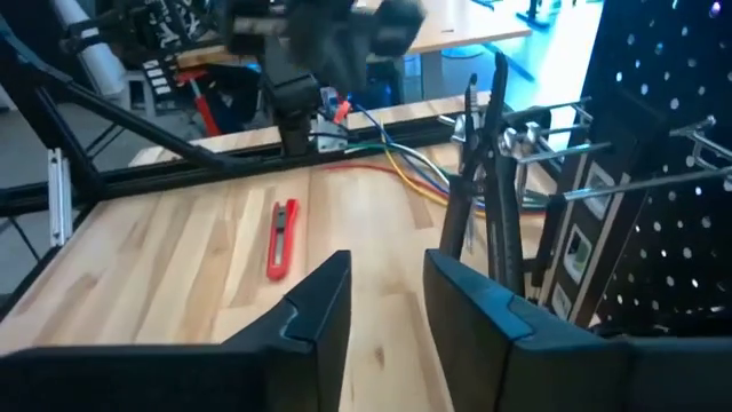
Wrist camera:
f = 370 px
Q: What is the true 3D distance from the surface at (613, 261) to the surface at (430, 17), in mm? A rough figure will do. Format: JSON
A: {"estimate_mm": 2054}
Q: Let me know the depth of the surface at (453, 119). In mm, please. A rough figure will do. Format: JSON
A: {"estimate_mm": 678}
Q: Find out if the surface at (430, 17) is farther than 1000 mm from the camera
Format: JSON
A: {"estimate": true}
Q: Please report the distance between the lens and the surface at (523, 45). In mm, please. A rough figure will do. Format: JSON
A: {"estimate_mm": 3377}
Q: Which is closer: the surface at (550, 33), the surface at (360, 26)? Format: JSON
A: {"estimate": "surface at (360, 26)"}
